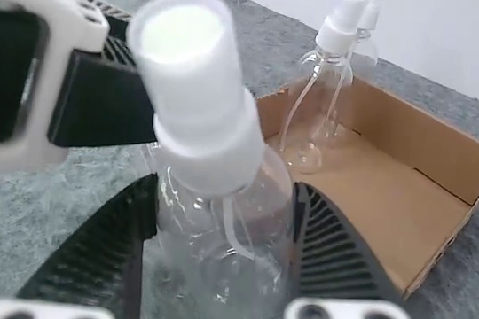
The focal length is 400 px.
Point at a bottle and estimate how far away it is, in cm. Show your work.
Position in the image: (322, 85)
Endpoints: (299, 69), (350, 87)
Size in pixels = sqrt((350 - 299)^2 + (87 - 69)^2) = 54 px
Real size: about 3.8 cm
Depth = focal length * real size / size in pixels = 400 * 3.8 / 54 = 28.1 cm
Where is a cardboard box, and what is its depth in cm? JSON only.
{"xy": [408, 180], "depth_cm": 32.6}
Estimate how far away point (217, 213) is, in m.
0.106
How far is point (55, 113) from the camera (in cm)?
9.8
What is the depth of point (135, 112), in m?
0.108
